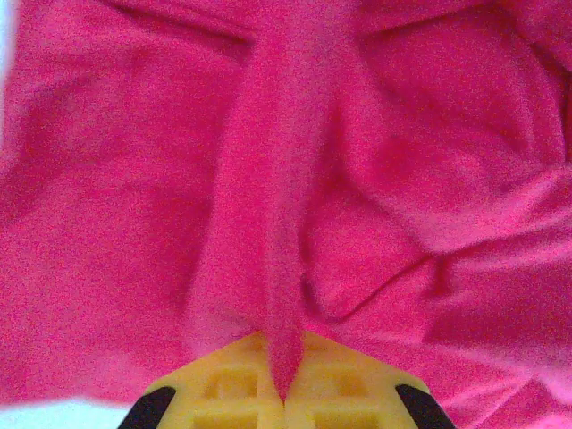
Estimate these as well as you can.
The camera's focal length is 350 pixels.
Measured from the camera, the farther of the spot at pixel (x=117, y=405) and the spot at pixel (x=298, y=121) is the spot at pixel (x=117, y=405).
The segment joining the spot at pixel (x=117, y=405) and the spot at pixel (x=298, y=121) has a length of 5 inches.
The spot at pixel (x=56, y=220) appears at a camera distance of 5 inches.
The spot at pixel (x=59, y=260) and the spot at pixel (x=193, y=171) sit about 2 inches from each other.
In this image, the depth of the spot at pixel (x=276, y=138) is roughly 4 inches.
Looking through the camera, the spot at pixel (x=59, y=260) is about 5 inches away.
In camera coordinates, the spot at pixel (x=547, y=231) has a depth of 5 inches.
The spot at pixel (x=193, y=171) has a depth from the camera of 5 inches.
